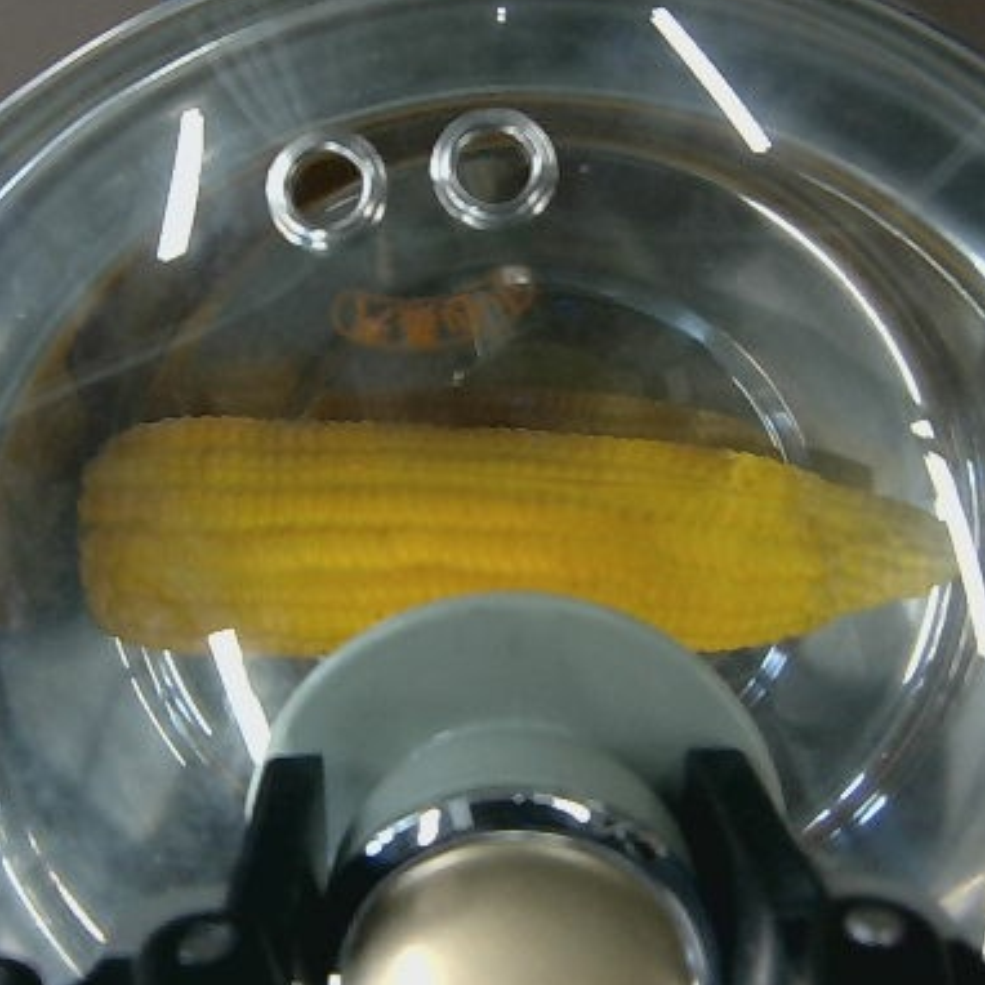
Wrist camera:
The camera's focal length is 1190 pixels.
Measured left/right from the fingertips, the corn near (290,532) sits four centimetres to the left.
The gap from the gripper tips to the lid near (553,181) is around eleven centimetres.
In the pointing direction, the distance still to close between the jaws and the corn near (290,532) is eight centimetres.
